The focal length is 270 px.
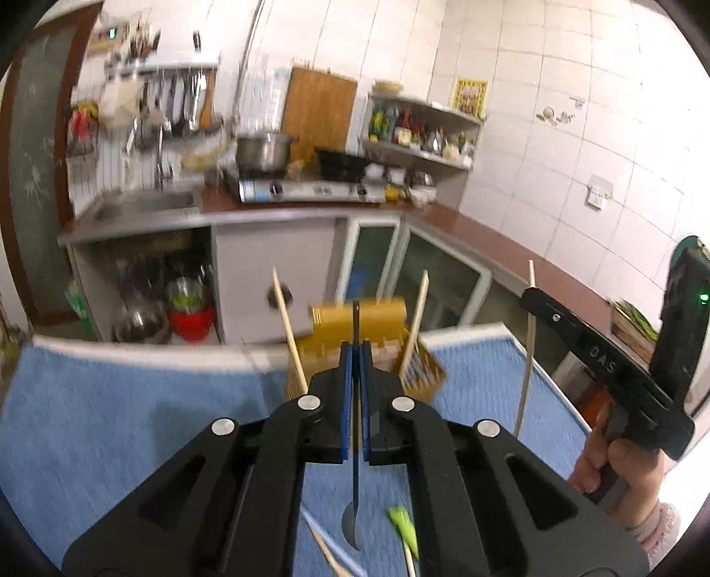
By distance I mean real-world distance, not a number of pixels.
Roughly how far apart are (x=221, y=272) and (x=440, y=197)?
148.5 centimetres

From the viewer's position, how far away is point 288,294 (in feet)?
4.164

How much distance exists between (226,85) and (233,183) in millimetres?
592

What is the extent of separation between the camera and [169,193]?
965mm

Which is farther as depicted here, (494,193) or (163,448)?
(494,193)

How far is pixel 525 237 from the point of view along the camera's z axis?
4.448 feet

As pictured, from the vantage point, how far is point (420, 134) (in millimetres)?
1566

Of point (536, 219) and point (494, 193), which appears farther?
point (494, 193)

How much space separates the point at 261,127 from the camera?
1235 millimetres

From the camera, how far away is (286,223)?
1.065 metres

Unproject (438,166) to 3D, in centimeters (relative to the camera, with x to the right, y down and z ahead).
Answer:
(58.7, -81.9, 173.8)

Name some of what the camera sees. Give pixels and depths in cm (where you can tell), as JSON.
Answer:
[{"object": "dark utensil", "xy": [355, 488]}, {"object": "yellow holder", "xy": [381, 319], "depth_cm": 28.2}]

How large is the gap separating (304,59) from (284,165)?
0.731 metres

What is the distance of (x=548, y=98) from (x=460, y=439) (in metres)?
1.798

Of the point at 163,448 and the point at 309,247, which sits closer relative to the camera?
the point at 163,448

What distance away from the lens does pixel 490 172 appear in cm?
145.2

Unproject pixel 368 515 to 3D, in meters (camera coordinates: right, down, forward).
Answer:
(0.015, 0.253, 0.217)

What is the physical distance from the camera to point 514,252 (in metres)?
1.186
